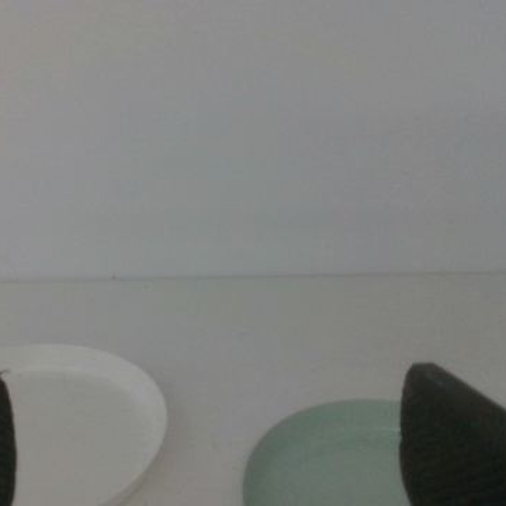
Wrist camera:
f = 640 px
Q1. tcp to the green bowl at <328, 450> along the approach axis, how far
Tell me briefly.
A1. The green bowl at <328, 450>: 9.8 in.

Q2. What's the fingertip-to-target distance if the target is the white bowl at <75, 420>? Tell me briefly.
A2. That's about 13.9 in.

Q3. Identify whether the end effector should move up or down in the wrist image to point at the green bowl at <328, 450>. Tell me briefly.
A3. I'd say down.

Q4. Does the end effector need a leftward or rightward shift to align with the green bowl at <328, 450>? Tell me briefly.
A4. Hmm, right.

